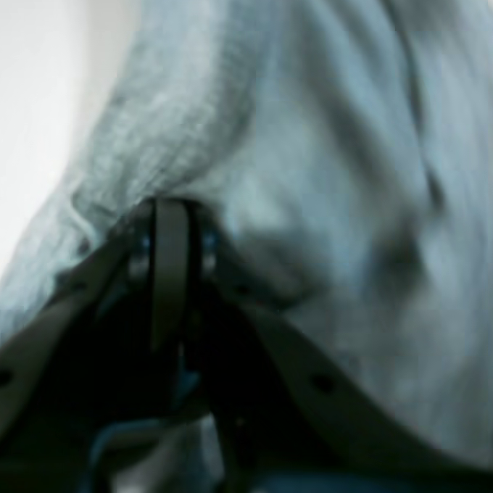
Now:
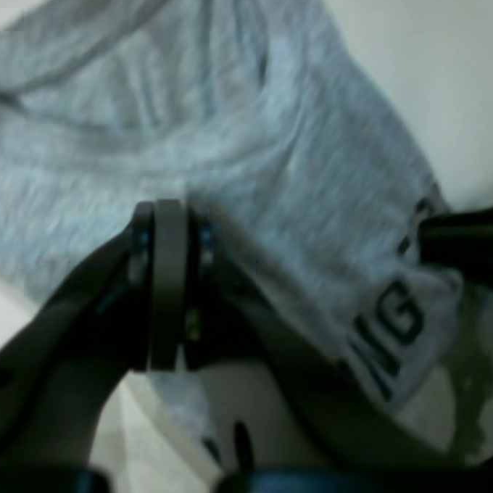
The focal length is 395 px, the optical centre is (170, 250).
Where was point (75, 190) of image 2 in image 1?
hidden
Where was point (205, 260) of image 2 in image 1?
on the gripper
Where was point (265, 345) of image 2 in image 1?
on the gripper
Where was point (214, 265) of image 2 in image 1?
on the gripper
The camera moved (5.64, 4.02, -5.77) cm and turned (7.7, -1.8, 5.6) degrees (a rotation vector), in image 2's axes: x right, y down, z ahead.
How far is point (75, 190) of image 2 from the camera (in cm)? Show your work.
Match in image 1: hidden, so can't triangulate
Depth: about 17.2 cm
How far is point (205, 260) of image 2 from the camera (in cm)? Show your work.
Match in image 1: it moves with the camera, so can't triangulate
Depth: about 9.5 cm
